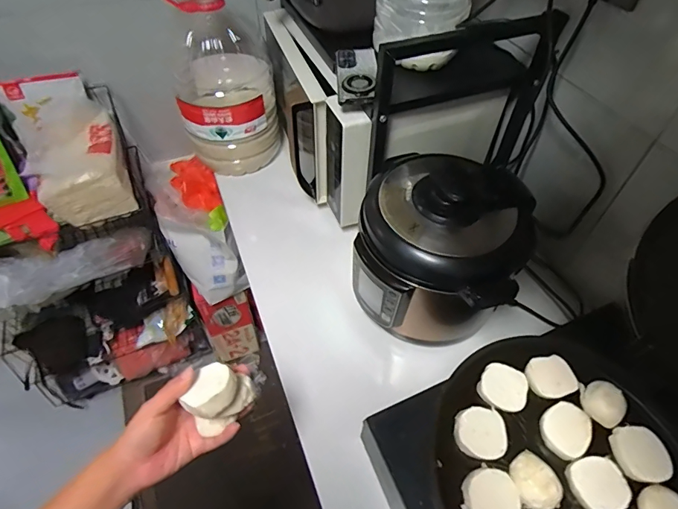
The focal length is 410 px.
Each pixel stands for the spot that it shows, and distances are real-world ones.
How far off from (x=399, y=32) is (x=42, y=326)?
127.5 centimetres

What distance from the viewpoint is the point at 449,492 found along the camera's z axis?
51.1 cm

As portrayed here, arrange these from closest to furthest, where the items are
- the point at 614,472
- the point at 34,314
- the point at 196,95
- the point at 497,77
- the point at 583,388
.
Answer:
the point at 614,472, the point at 583,388, the point at 497,77, the point at 196,95, the point at 34,314

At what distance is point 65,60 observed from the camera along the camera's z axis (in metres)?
0.91

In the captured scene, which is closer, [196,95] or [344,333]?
[344,333]

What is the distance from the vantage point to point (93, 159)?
874mm

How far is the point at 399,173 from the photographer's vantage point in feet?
2.32

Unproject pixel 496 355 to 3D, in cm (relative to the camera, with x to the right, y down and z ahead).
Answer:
(22.3, 14.0, 59.5)

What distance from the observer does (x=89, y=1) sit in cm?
70.9

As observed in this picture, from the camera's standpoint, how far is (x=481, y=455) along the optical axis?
0.53 meters

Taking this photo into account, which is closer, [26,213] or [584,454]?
[584,454]

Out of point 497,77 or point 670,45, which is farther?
point 497,77

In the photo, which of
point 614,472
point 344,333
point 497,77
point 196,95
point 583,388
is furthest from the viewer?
point 196,95

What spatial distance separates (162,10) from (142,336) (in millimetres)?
963

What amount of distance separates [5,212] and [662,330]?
1.25 m

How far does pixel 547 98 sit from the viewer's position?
2.369ft

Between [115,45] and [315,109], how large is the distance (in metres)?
0.48

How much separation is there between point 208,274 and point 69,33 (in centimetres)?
61.7

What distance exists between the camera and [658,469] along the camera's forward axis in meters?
0.52

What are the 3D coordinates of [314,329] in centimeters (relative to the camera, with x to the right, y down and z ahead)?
(-5.0, 15.5, 88.3)

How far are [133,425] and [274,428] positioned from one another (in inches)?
40.19

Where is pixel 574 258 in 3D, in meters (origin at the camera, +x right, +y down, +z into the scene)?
(0.431, 0.005, 0.753)

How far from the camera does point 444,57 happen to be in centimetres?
70.4
